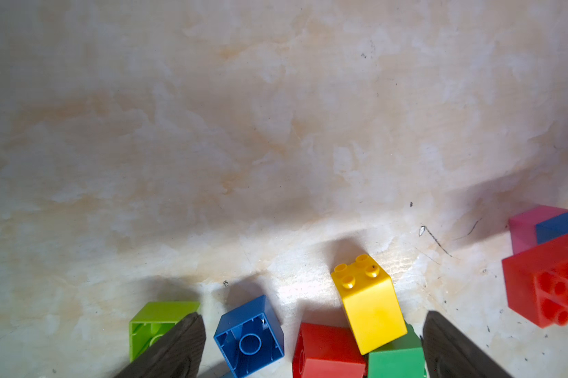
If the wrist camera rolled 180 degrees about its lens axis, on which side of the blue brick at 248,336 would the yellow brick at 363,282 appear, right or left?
left

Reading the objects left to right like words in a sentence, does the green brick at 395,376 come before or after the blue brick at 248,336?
after

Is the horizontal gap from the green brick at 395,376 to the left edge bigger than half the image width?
yes

